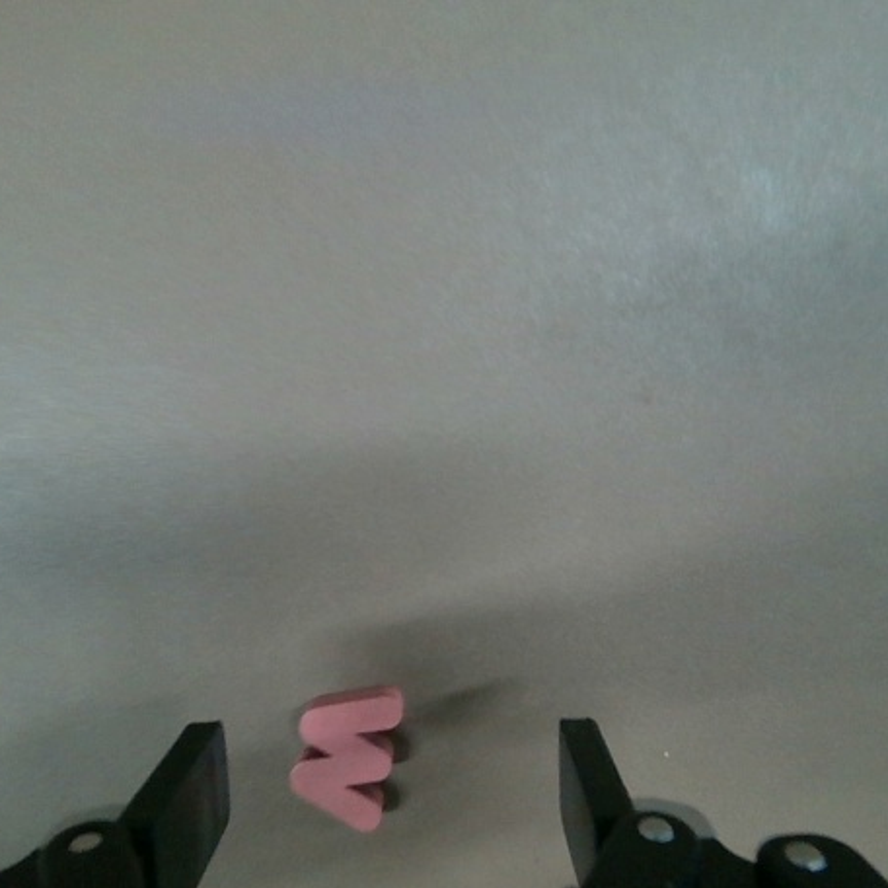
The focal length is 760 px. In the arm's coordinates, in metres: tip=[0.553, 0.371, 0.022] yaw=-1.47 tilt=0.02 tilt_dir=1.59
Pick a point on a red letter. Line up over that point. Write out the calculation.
Red letter: pixel (347, 758)
Where the gripper would land: (399, 701)
Error right in the image ≈ -0.014 m
Error up in the image ≈ -0.015 m
Image right, in the arm's axes = (cos(yaw), sin(yaw)) = (cos(-1.47), sin(-1.47)) = (0.101, -0.995)
Image up, in the arm's axes = (-sin(yaw), cos(yaw)) = (0.995, 0.101)
Move = error right × image right + error up × image up = -0.014 × (0.101, -0.995) + (-0.015) × (0.995, 0.101) = (-0.016, 0.012) m
Goal = tip + move = (0.553, 0.371) + (-0.016, 0.012) = (0.537, 0.383) m
Length of the move = √((-0.016)² + 0.012²) = 0.02000 m
Lined up before the move (within 0.02 m)? 0.02000 ≥ 0.02, so no
